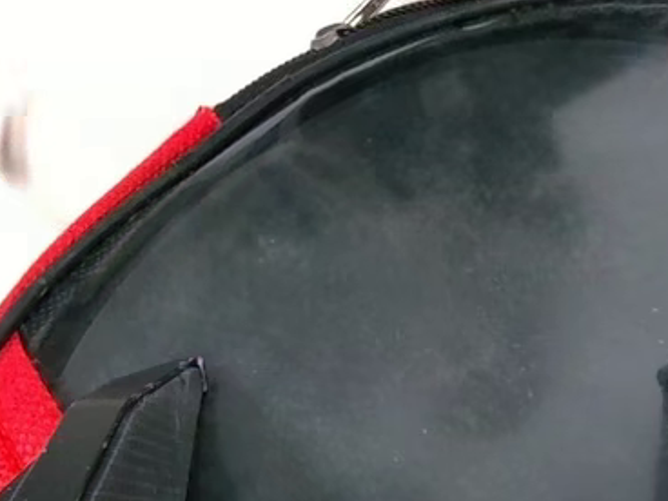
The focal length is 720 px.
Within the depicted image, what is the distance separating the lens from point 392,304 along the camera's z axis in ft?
0.36

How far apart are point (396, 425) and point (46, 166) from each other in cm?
8.7

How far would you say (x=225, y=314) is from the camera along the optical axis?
10.8cm

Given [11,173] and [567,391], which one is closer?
[567,391]

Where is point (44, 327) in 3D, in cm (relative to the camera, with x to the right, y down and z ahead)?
(-4.1, 1.1, 10.1)

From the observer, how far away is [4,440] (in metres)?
0.09

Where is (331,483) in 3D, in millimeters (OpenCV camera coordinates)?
(0, 32, 96)

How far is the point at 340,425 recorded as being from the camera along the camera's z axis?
101mm

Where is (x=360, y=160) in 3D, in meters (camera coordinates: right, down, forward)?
(0.004, -0.015, 0.122)

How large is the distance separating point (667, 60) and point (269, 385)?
0.10 meters

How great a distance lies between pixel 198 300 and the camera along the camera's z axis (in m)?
0.11

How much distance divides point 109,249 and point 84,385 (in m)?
0.02

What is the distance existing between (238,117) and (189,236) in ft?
0.07

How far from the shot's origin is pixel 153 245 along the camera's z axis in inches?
4.34

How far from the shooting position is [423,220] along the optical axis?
0.12 meters

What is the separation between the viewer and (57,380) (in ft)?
0.32

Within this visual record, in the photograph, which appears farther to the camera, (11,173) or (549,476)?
(11,173)

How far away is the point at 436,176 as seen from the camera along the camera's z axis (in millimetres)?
122

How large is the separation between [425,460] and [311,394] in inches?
0.75

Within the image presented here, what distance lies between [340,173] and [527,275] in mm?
35
